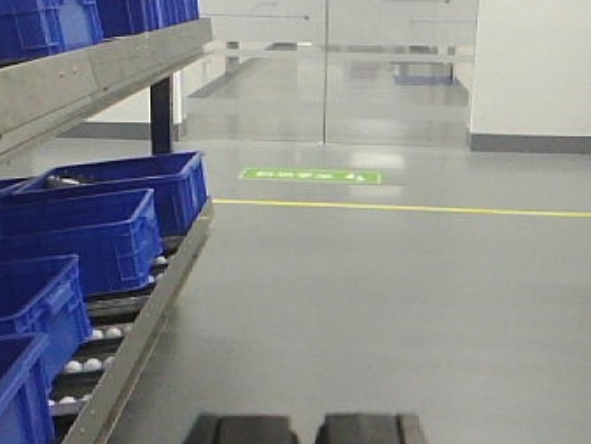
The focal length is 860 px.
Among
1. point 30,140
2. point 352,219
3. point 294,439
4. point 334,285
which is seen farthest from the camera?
point 352,219

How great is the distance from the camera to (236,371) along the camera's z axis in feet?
7.578

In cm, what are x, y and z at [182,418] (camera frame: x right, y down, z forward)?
(-26.8, 47.2, 205.8)

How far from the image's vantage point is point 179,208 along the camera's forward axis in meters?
2.295

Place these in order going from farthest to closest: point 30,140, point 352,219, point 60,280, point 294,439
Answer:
point 352,219
point 60,280
point 30,140
point 294,439

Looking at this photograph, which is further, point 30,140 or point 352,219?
point 352,219

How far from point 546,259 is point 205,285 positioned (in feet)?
4.309

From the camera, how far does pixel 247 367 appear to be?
7.660 ft

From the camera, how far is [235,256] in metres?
3.280

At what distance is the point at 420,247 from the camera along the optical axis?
341.3cm

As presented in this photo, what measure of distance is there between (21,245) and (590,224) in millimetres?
2706

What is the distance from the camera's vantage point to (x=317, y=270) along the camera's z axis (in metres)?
3.131

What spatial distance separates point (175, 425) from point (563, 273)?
1712 mm

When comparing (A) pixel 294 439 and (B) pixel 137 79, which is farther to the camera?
(B) pixel 137 79

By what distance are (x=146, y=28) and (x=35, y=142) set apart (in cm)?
69.7

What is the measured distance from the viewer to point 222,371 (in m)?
2.309

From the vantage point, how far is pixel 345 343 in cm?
250.1

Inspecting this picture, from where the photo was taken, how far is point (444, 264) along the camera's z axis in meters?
3.219

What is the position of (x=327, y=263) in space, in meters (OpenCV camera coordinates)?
(0.126, 0.155, 3.223)

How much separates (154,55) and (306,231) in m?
1.914

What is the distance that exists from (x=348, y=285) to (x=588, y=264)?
3.149 ft

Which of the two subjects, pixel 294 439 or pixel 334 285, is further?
pixel 334 285

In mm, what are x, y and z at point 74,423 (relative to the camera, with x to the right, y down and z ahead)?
(-326, 300, 1273)
